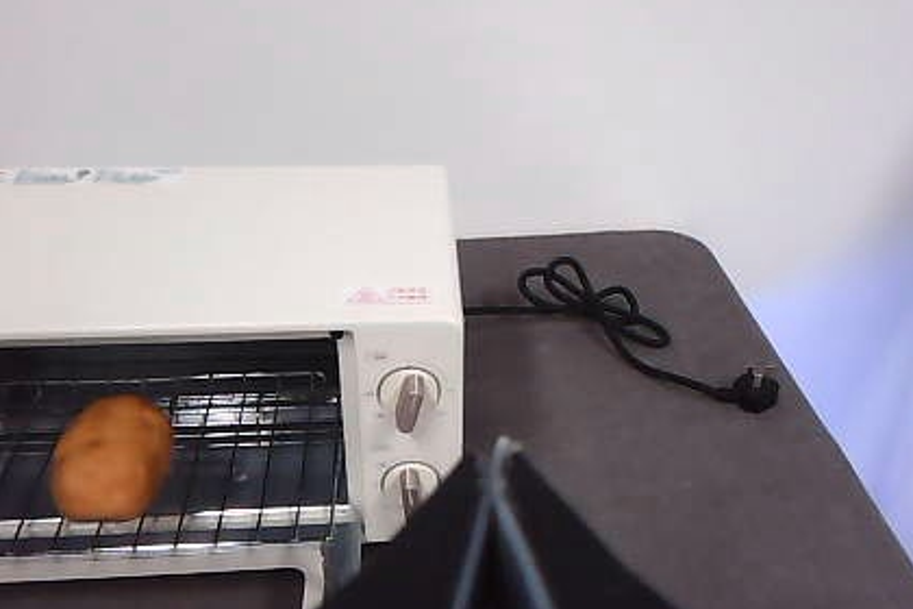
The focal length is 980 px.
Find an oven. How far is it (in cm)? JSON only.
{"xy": [157, 231], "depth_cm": 63.7}
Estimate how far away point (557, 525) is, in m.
0.107
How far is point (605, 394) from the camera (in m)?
0.844
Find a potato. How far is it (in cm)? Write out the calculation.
Location: (114, 457)
Edge pixels: (111, 396), (111, 520)
Size in pixels = 520 - 396 = 124 px
Actual size ≈ 7.8 cm
Distance from the camera = focal length × actual size / size in pixels = 980 × 7.8 / 124 = 61.6 cm
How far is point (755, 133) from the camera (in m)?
1.046
